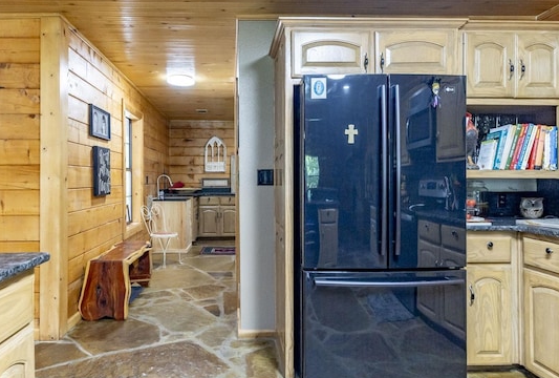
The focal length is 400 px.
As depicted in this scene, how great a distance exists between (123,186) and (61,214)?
1715 millimetres

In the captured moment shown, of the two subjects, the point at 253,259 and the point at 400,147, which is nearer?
the point at 400,147

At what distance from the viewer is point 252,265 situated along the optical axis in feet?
9.41

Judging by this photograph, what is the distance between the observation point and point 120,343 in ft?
9.24

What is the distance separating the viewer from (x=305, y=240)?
2092 mm

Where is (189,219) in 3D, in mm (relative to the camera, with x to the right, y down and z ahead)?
(-1404, 481, 6305)

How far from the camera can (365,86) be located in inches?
80.3

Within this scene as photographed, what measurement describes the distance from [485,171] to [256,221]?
153cm

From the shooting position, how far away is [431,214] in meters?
2.07

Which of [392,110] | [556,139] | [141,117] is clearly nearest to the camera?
[392,110]

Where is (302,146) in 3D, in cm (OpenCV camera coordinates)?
(12, -22, 208)

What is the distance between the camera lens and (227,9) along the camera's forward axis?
2.76m

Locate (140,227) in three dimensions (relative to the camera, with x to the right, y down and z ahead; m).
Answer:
(-1.86, 0.51, 5.42)

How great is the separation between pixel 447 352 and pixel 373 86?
4.66ft

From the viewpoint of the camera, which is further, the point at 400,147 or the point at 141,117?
the point at 141,117

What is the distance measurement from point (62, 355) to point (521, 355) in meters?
2.79

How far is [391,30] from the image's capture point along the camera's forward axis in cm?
224

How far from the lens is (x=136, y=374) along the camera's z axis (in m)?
2.37

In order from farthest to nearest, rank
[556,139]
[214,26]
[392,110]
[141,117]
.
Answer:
[141,117]
[214,26]
[556,139]
[392,110]

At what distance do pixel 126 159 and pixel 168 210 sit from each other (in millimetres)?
1313

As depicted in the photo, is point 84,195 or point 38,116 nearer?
point 38,116

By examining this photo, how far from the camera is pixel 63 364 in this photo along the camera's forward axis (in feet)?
8.23

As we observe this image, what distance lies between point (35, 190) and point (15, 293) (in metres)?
1.84
